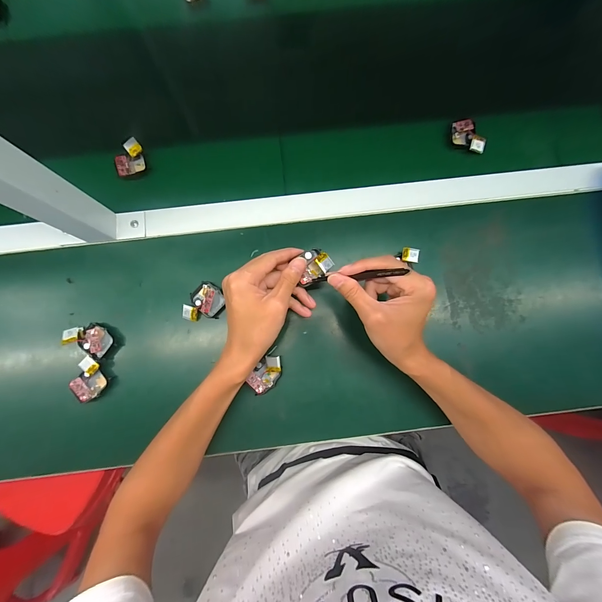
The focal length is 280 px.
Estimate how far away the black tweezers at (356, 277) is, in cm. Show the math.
Edges: (306, 284), (409, 270)
Actual span across the line of sight ≈ 11.3 cm
Span in pixels = √((409 - 306)² + (284 - 270)²) = 104 px
Distance from the camera = focal length · actual span / span in pixels = 280 · 11.3 / 104 = 30.4 cm
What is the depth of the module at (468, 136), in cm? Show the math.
Edges: (450, 139), (486, 139)
Actual span across the line of sight ≈ 5.3 cm
Span in pixels = 486 - 450 = 36 px
Distance from the camera = focal length · actual span / span in pixels = 280 · 5.3 / 36 = 41.2 cm
